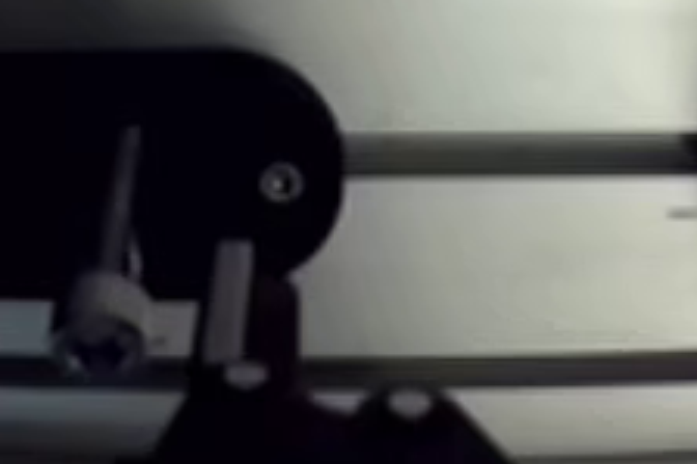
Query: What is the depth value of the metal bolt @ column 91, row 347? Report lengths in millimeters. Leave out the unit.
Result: 177
